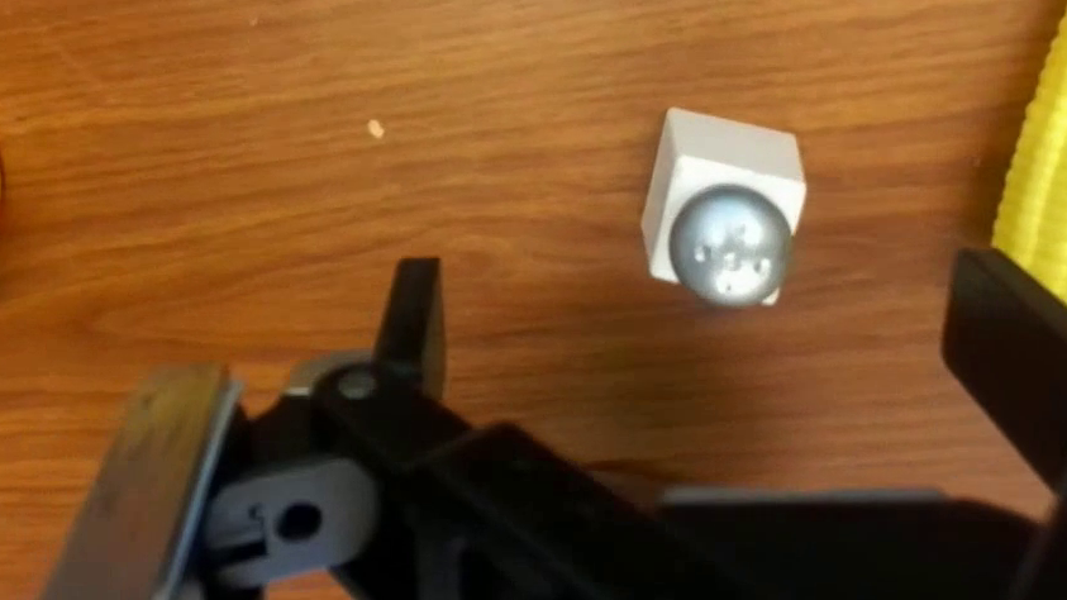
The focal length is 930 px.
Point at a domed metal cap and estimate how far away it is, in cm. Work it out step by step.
Pixel: (732, 229)
Edges: (730, 185), (730, 305)
Span in the image = 305 − 185 = 120 px
Actual span ≈ 2.6 cm
Distance from the camera = focal length × actual span / span in the image = 930 × 2.6 / 120 = 20.1 cm
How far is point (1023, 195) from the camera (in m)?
0.238
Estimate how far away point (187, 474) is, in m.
0.099
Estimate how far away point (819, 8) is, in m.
0.261
